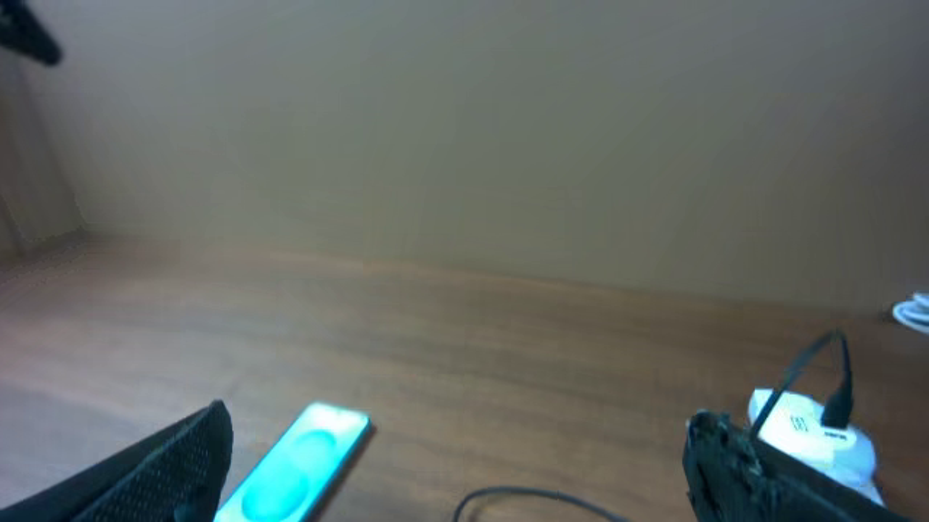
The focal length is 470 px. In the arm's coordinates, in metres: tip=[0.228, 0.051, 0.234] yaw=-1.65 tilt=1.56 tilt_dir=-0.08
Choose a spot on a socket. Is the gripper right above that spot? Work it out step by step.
Socket: pixel (813, 434)
Where the gripper would land: below the picture
Error right in the picture ~ 0.246 m
Error up in the picture ~ 0.179 m
Picture right, in the arm's axes = (cos(yaw), sin(yaw)) = (cos(-1.65), sin(-1.65)) = (-0.079, -0.997)
Picture up, in the arm's axes = (-sin(yaw), cos(yaw)) = (0.997, -0.079)
Move = error right * picture right + error up * picture up = 0.246 * (-0.079, -0.997) + 0.179 * (0.997, -0.079) = (0.159, -0.259) m
New position = tip + move = (0.228, 0.051) + (0.159, -0.259) = (0.387, -0.208) m
Length of the move = sqrt(0.159**2 + (-0.259)**2) = 0.304 m
Lined up (within 0.02 m)? 0.304 >= 0.02, so no
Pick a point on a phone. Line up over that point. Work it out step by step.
Phone: pixel (298, 464)
Where the gripper would land: below the picture
Error right in the picture ~ -0.144 m
Error up in the picture ~ 0.206 m
Picture right, in the arm's axes = (cos(yaw), sin(yaw)) = (cos(-1.65), sin(-1.65)) = (-0.079, -0.997)
Picture up, in the arm's axes = (-sin(yaw), cos(yaw)) = (0.997, -0.079)
Move = error right * picture right + error up * picture up = -0.144 * (-0.079, -0.997) + 0.206 * (0.997, -0.079) = (0.217, 0.127) m
New position = tip + move = (0.228, 0.051) + (0.217, 0.127) = (0.445, 0.178) m
Length of the move = sqrt(0.217**2 + 0.127**2) = 0.251 m
Already lined up (within 0.02 m)? 0.251 >= 0.02, so no
